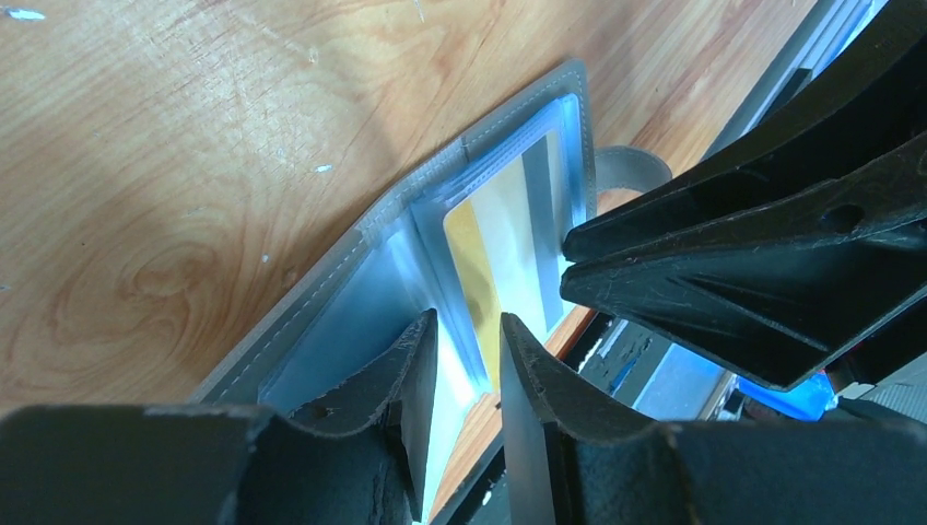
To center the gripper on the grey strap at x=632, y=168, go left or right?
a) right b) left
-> a
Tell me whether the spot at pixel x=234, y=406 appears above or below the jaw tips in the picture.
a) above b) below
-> b
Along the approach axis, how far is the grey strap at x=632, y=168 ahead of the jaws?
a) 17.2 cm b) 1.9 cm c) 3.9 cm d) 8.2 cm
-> d
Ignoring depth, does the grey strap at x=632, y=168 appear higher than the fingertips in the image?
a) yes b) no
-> a
